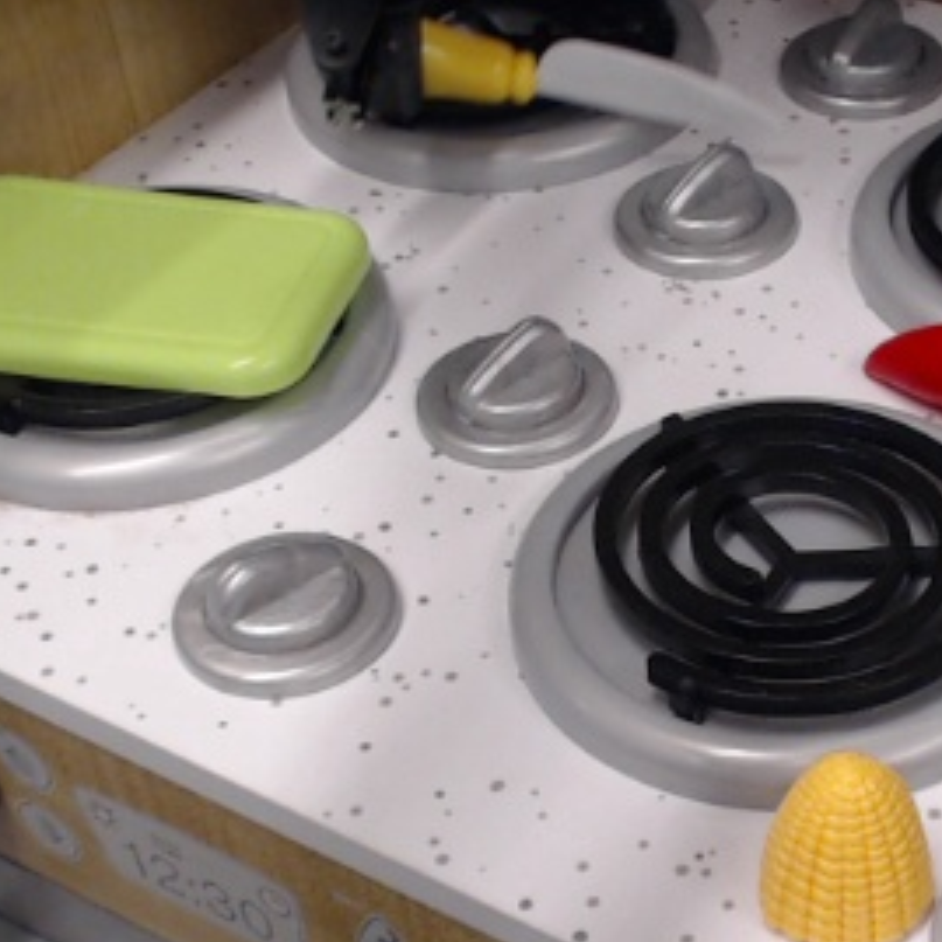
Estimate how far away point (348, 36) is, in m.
0.57
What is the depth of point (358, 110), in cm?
58.9
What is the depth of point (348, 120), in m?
0.59
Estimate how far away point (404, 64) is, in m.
0.60
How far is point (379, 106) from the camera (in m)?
0.63
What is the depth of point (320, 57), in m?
0.57
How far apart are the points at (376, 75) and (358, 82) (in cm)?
2.0
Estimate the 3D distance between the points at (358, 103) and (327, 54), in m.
0.02
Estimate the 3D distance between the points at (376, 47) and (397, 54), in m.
0.006
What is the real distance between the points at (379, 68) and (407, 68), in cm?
0.8
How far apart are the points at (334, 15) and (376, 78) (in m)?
0.04
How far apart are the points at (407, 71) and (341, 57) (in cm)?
3.9
